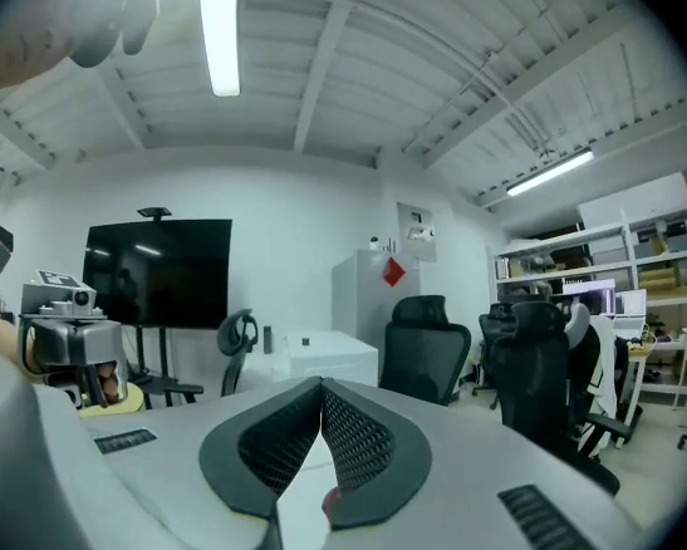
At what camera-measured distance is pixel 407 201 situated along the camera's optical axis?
99.20 inches

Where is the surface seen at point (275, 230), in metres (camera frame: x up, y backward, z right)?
(0.515, -2.019, -0.762)

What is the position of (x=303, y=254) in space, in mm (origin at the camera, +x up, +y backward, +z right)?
(239, -2095, -454)

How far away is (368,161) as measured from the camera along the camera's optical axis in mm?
2825

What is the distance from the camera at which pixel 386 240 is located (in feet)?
8.050

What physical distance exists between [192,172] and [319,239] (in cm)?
185.4

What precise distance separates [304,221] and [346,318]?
49.19 inches

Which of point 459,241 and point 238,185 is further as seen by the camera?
point 459,241

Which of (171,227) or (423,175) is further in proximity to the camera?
(423,175)

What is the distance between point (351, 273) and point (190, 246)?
53.15 inches

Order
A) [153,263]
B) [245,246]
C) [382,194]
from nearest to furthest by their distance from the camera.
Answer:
[153,263], [245,246], [382,194]

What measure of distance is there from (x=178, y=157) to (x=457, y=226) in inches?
178.75

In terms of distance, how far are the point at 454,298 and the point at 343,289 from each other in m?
1.898

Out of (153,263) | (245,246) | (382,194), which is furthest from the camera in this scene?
(382,194)

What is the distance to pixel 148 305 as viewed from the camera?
1.019 m

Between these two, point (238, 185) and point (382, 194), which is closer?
point (238, 185)

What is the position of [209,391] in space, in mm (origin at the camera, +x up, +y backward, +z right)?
(-1217, -1447, -1353)

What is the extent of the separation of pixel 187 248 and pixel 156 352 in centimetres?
123.3

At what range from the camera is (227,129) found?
1.866 meters

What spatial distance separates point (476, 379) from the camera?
273.0 cm

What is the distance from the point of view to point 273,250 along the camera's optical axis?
1971mm

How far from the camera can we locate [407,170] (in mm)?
2661

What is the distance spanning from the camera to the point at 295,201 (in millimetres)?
2169
